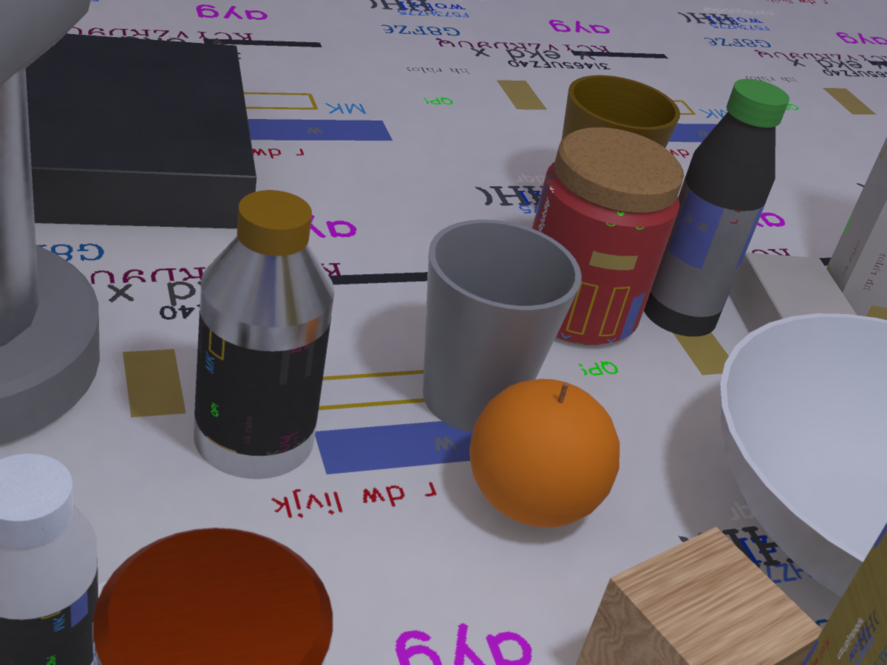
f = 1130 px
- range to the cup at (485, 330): 52.2 cm.
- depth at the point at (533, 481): 48.9 cm.
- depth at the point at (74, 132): 66.2 cm.
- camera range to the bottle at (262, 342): 47.2 cm.
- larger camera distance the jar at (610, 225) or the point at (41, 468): The jar at (610, 225).
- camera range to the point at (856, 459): 59.7 cm.
